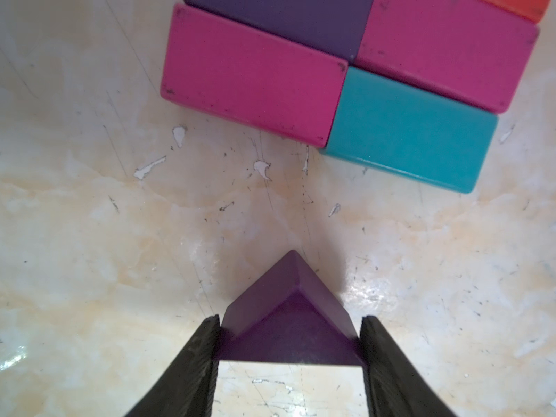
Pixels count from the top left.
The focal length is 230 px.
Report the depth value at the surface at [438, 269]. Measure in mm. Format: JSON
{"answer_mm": 112}
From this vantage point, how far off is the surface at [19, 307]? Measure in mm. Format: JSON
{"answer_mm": 113}
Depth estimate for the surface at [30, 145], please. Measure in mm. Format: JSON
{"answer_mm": 97}
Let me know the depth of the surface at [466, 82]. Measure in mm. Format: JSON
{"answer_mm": 79}
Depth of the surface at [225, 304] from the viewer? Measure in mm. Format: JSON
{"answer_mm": 114}
